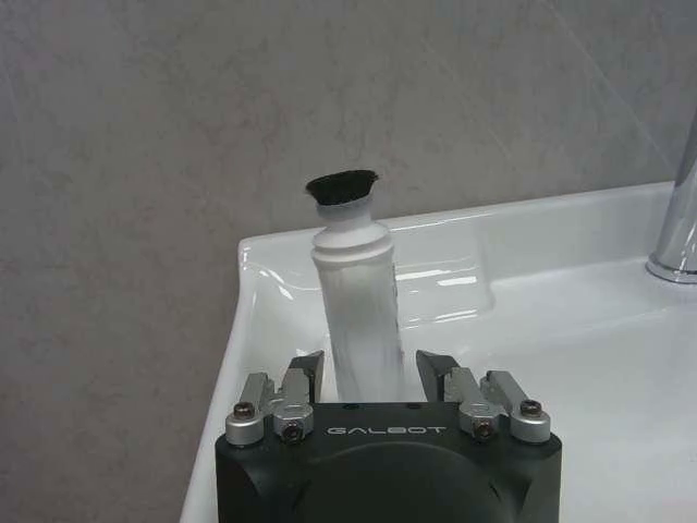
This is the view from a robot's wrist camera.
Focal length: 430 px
> farther from camera: the spot at x=642, y=329 than the white bottle seen at x=357, y=316? (Y/N)
Y
> Between the spot at x=73, y=462 and the spot at x=559, y=408, which is at greater depth? Reply in plain English.
In terms of distance to the camera, between the spot at x=73, y=462 and the spot at x=559, y=408 the larger belongs to the spot at x=73, y=462.
> Along the viewing direction, how far away is the spot at x=506, y=204? Reply in plain English.
The distance from the camera to the spot at x=506, y=204 comes out to 40.8 cm.
> I need to know which is nearer the camera, the spot at x=549, y=158 or the spot at x=399, y=21. Reply in plain English.
For the spot at x=549, y=158 versus the spot at x=399, y=21, closer to the camera is the spot at x=399, y=21.
